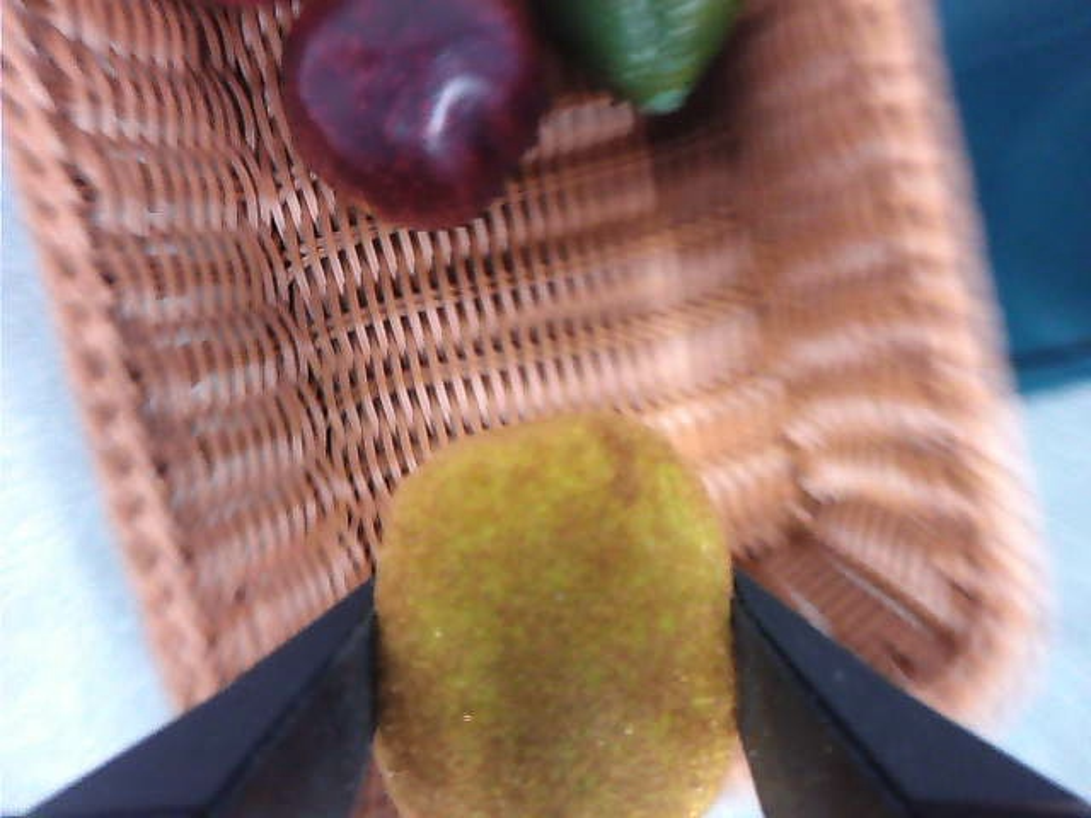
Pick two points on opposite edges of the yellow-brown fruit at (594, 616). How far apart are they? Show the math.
True span ≈ 4.8 cm
Edges: (377, 616), (730, 616)
Apparent span = 730 - 377 = 353 px
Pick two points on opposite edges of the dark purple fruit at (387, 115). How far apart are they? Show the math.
True span ≈ 5.9 cm
Edges: (287, 115), (542, 115)
Apparent span = 542 - 287 = 255 px
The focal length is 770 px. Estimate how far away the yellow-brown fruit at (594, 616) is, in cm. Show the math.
Distance from the camera = focal length × true span / apparent span = 770 × 4.8 / 353 = 10.5 cm
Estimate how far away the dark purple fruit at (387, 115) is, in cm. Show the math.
Distance from the camera = focal length × true span / apparent span = 770 × 5.9 / 255 = 17.8 cm
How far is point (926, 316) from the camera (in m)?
0.168
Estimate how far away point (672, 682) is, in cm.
10.0
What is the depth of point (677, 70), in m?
0.187
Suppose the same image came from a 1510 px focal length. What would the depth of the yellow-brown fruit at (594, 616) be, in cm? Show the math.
Distance from the camera = focal length × true span / apparent span = 1510 × 4.8 / 353 = 20.5 cm
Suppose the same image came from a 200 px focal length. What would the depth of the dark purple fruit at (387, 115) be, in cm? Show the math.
Distance from the camera = focal length × true span / apparent span = 200 × 5.9 / 255 = 4.6 cm
